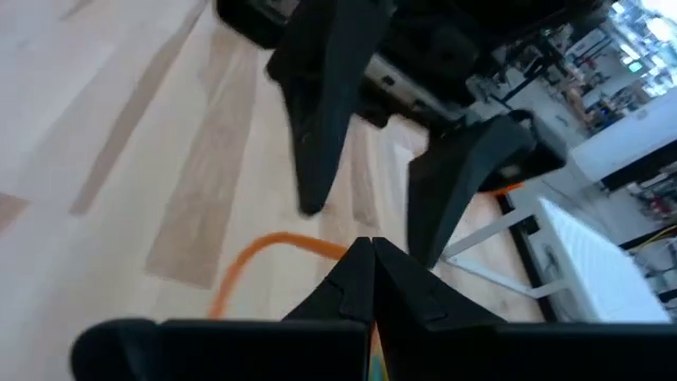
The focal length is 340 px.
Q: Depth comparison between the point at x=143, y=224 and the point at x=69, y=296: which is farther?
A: That would be the point at x=143, y=224.
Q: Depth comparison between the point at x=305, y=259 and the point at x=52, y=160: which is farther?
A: That would be the point at x=305, y=259.
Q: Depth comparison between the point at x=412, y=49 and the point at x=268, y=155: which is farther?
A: That would be the point at x=268, y=155.
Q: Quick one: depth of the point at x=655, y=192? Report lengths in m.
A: I'd say 4.245 m.
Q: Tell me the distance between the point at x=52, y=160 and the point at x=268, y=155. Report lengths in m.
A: I get 0.174 m.
